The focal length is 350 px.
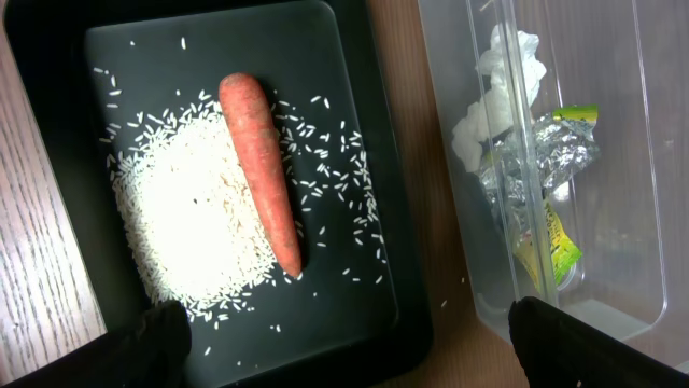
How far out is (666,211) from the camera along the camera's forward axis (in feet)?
1.10

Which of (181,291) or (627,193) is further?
(627,193)

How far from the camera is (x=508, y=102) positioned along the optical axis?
195 mm

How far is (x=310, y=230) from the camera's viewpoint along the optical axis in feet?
0.83

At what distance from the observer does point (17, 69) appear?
169 millimetres

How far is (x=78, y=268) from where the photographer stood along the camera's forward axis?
0.726 feet

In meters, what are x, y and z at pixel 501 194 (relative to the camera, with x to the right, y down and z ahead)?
(0.096, 0.000, 0.218)

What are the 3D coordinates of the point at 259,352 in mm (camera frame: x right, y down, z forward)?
(-63, 113, 250)

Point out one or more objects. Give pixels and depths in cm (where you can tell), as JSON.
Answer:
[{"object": "packet", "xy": [553, 233]}, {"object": "carrot", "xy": [258, 171], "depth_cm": 21.9}, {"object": "black tray", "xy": [366, 119], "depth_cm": 24.8}, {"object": "rice", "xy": [194, 233], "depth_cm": 23.4}]

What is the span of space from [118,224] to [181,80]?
0.10 metres

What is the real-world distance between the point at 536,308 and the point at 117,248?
0.763 feet

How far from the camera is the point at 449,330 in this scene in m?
0.29

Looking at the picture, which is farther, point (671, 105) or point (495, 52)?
point (671, 105)

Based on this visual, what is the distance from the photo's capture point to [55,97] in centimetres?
19.1

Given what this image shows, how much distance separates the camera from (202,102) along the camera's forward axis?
0.23m

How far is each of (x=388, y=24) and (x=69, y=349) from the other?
31.1 cm

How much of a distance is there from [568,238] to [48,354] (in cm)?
39.8

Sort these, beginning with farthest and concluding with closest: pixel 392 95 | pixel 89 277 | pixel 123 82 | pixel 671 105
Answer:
pixel 671 105, pixel 392 95, pixel 123 82, pixel 89 277
